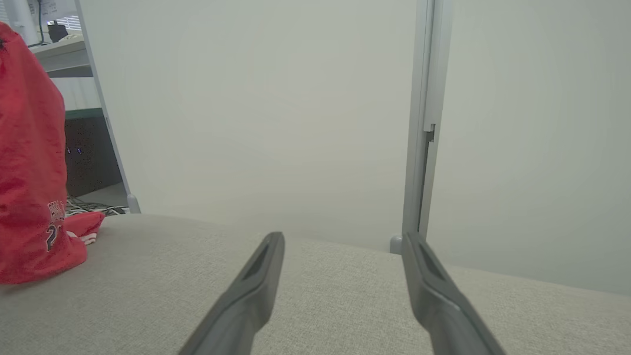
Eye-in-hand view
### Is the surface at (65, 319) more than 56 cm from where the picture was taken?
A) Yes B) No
B) No

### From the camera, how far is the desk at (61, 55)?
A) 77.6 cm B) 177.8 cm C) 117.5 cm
C) 117.5 cm

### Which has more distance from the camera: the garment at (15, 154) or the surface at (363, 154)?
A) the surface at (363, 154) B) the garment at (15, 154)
A) the surface at (363, 154)

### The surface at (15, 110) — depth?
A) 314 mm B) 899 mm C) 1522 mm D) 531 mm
A) 314 mm

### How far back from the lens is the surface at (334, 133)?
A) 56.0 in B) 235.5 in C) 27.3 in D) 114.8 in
C) 27.3 in

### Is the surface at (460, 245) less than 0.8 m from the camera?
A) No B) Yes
B) Yes

